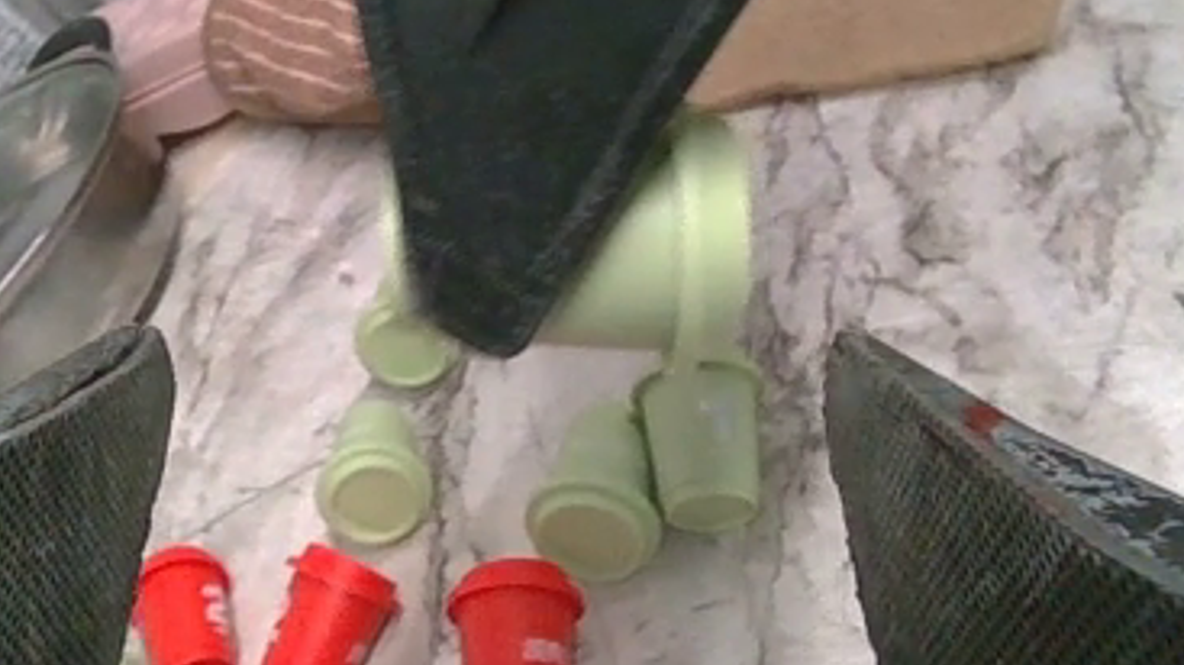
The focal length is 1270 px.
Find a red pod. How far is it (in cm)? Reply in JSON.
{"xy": [517, 611], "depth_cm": 31.9}
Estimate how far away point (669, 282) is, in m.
0.15
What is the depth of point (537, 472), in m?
0.39
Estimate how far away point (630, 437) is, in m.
0.35
